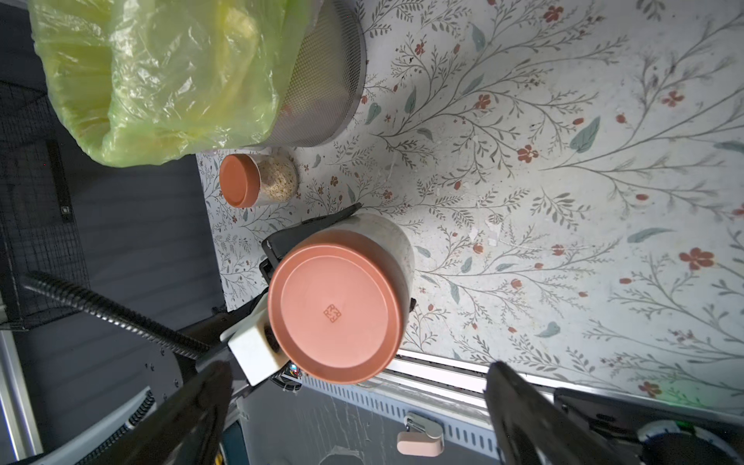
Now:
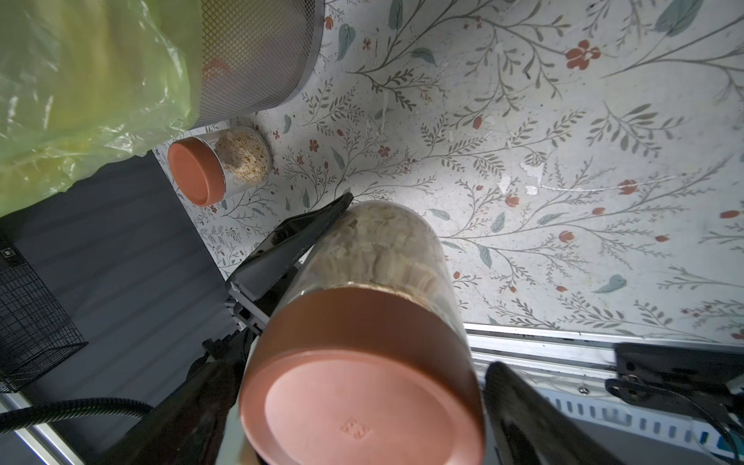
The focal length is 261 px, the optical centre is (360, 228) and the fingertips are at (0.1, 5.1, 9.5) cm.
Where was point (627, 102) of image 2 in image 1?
[555, 189]
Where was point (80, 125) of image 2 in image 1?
[205, 123]
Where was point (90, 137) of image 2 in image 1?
[205, 131]
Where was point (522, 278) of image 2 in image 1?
[482, 316]
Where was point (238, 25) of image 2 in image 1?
[306, 88]
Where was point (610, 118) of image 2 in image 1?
[545, 198]
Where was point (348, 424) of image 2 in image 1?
[329, 309]
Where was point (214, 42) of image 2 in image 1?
[290, 95]
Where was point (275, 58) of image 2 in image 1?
[322, 114]
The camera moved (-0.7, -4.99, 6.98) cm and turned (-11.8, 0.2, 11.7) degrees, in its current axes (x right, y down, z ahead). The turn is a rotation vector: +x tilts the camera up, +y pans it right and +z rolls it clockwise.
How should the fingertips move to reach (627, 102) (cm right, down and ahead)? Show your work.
In image 1: (555, 189)
Lens distortion: small
Without the rotation = (555, 189) rotated by (11.8, -0.2, -11.7) degrees = (549, 89)
Parallax in x = 549 - 627 = -78 px
Pixels from centre = 549 - 360 = 189 px
Depth = (focal length × move right - pixels from centre × move ahead) / parallax = (261 × (-0.7) - 189 × 6.98) / (-78) = (-182.7 - 1319.22) / (-78) = -1501.92 / (-78) = 19.3 cm
Right of the camera ≈ 19.8 cm
Down from the camera ≈ -8.6 cm
From the fingertips = (right, down, depth) - fingertips = (19.8, -8.6, 19.3) - (0.1, 5.1, 9.5) = (19.7, -13.7, 9.8) cm
Between the fingers? no
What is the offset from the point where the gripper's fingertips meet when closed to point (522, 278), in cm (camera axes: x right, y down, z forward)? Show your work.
In image 1: (482, 316)
Lens distortion: small, but non-square pixels can throw off triangulation
Depth ≈ 28.9 cm
Right of the camera ≈ 18.1 cm
Down from the camera ≈ 5.1 cm
From the fingertips = (right, down, depth) - fingertips = (18.1, 5.1, 28.9) - (0.1, 5.1, 9.5) = (18.0, 0.0, 19.4) cm
Between the fingers? no
